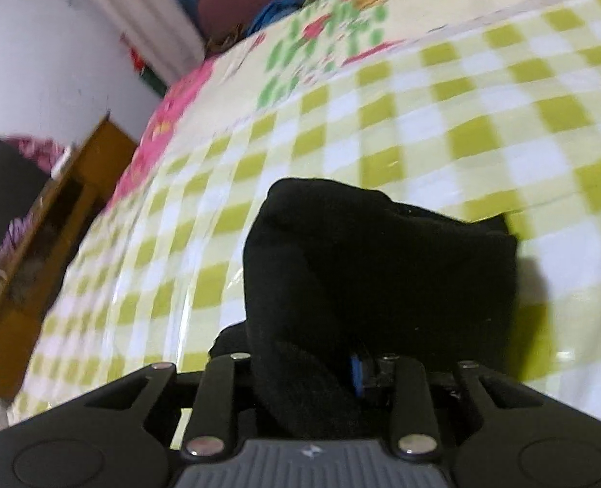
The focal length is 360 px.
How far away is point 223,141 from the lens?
2.239ft

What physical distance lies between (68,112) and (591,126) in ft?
7.982

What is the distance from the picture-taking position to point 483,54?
40.3cm

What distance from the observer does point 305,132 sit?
1.731 feet

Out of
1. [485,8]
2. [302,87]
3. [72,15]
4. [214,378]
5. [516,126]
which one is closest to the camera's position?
[214,378]

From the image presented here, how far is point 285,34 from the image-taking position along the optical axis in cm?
94.4

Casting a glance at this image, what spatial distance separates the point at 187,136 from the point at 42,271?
887 mm

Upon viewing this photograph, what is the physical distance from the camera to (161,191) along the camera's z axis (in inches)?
26.75

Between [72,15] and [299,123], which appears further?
[72,15]

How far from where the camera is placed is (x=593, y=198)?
0.719 ft

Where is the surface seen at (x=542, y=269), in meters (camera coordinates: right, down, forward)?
(0.179, 0.017, 0.224)

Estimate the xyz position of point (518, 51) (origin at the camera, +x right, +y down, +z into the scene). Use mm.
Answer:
(289, -263, 369)

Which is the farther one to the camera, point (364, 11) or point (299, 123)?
point (364, 11)

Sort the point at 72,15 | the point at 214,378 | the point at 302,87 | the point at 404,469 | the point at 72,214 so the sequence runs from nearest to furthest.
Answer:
the point at 404,469
the point at 214,378
the point at 302,87
the point at 72,214
the point at 72,15

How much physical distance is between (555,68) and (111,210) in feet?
3.549

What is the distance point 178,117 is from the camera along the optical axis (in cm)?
105.8

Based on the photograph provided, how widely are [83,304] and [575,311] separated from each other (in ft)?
2.886

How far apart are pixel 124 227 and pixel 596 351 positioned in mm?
864

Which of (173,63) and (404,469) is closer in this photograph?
(404,469)

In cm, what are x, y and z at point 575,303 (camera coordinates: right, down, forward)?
(19.0, 3.9, 19.5)

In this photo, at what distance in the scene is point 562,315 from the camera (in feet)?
0.649

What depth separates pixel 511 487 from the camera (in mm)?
41

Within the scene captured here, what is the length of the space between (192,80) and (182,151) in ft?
2.217
